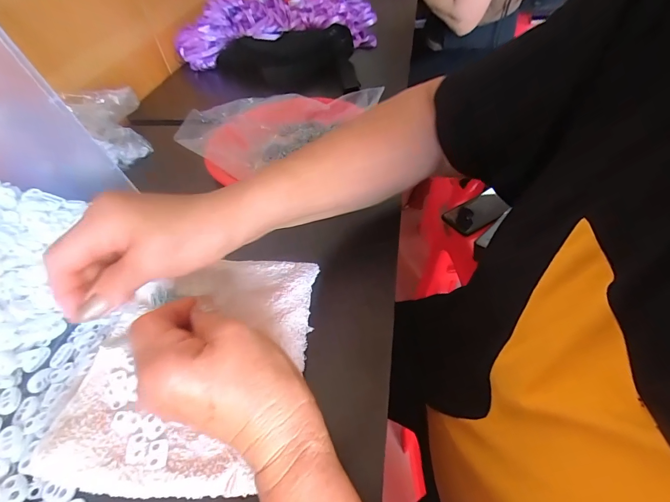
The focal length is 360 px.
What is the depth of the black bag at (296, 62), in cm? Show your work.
Edges: (217, 67), (354, 46)
Physical span: about 28.1 cm
Apparent span = sqrt((354 - 217)^2 + (67 - 46)^2) = 139 px
Distance from the camera = focal length * physical span / apparent span = 360 * 28.1 / 139 = 72.8 cm
